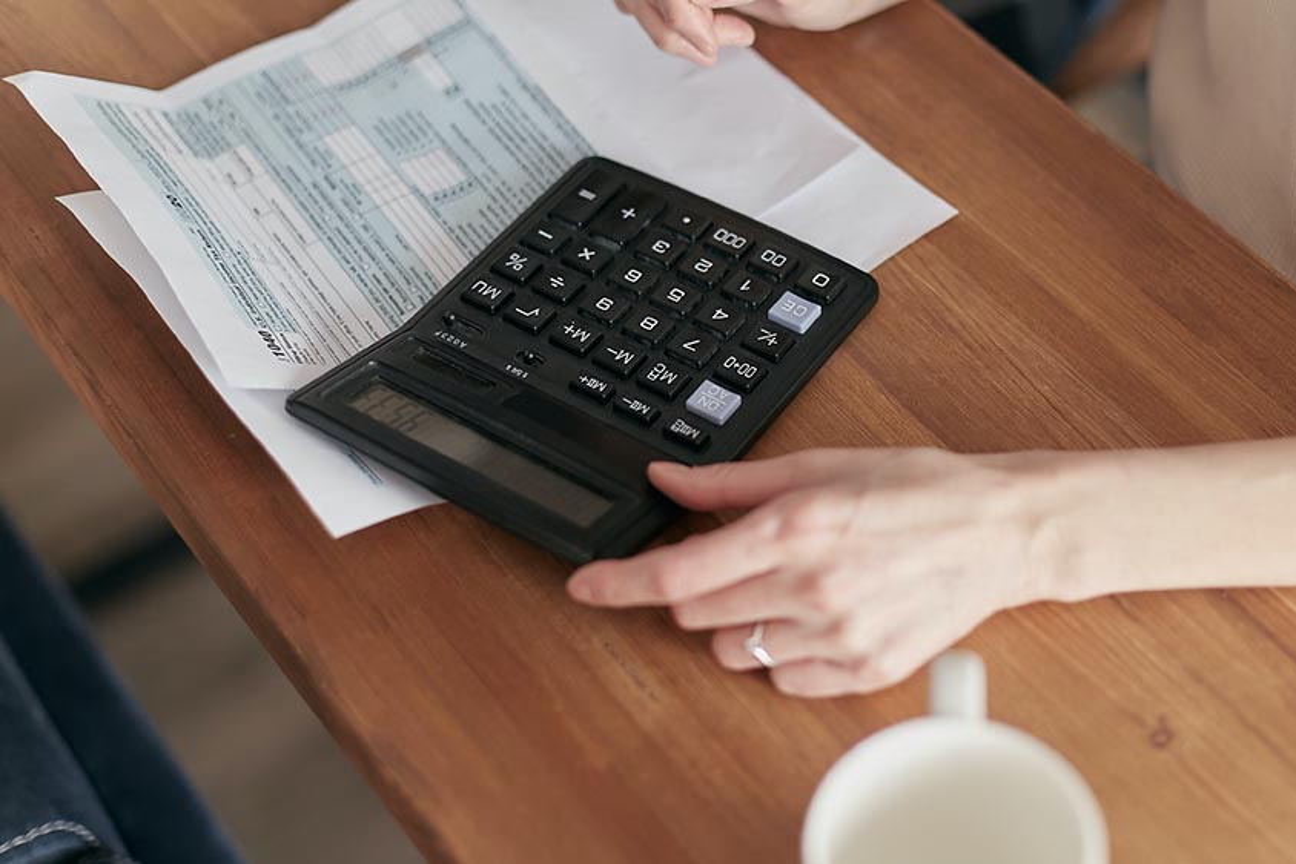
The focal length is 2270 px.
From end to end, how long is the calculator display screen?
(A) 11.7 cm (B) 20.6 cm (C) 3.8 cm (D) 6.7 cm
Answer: A
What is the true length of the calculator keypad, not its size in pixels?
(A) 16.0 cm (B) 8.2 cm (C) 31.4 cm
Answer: A
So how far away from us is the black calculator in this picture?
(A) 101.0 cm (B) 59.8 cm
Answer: A
